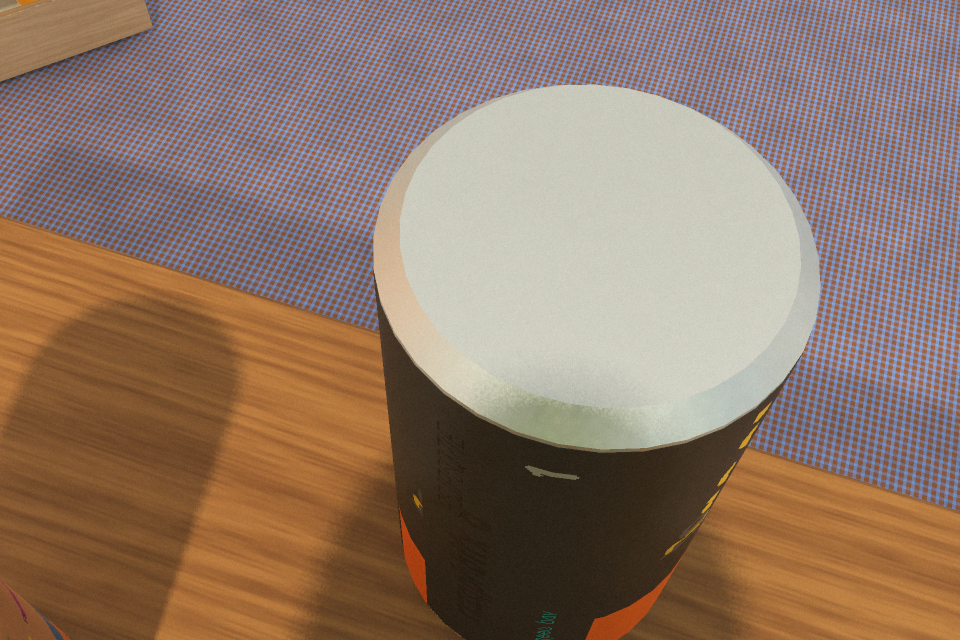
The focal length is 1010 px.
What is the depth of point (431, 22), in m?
1.585
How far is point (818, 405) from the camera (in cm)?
124.5
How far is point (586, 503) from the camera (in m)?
0.148
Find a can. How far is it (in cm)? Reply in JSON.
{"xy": [578, 349], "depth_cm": 13.6}
